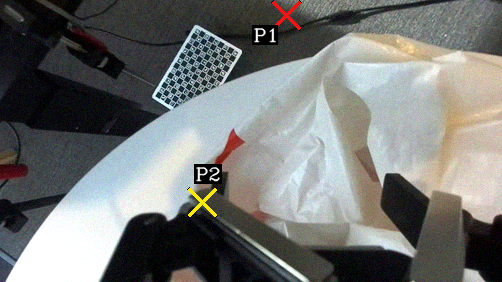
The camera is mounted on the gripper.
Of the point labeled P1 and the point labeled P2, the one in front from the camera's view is the point labeled P2.
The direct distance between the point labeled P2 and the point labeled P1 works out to 41.7 in.
